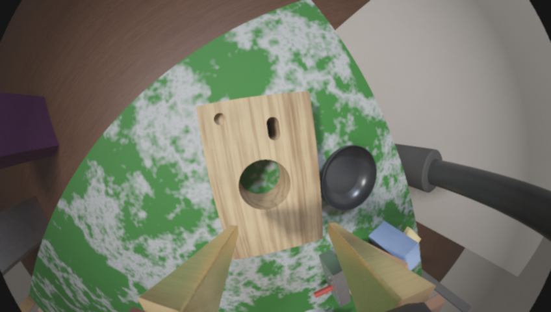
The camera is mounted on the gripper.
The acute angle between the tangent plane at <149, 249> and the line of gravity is 90 degrees.
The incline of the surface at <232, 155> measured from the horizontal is 0 degrees.
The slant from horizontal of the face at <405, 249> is 89 degrees.
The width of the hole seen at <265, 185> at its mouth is 2 in.
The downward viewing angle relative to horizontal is 76 degrees.
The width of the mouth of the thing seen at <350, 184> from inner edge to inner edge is 3 in.
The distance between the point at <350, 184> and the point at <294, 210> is 4 in.
